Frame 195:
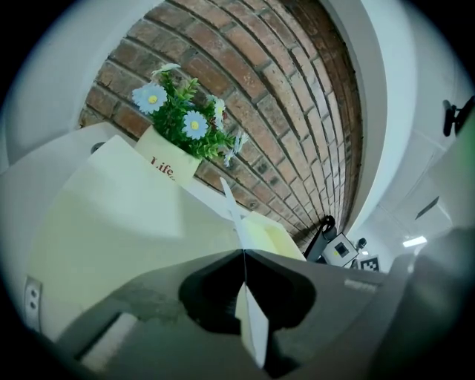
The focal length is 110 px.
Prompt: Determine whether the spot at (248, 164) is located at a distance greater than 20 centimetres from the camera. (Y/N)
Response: Y

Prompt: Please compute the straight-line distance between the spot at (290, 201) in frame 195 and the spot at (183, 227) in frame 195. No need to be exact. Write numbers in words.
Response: forty-six centimetres

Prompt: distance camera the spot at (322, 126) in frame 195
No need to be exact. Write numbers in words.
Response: thirty-one centimetres

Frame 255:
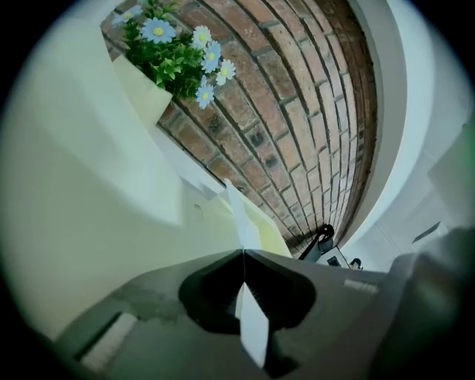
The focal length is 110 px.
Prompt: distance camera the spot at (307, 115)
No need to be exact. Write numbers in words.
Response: twenty-three centimetres

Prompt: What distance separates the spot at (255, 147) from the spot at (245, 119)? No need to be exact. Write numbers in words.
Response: seven centimetres

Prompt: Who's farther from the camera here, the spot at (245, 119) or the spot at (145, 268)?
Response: the spot at (245, 119)

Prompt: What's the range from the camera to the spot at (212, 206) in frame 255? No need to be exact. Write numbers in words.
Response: twenty centimetres

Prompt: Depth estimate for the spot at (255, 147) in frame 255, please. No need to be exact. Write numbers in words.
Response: twenty-six centimetres

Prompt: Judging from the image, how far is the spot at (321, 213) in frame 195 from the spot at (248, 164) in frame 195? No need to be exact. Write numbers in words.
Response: seventy-six centimetres

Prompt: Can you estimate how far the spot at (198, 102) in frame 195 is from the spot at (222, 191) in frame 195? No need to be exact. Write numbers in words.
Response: twenty-four centimetres

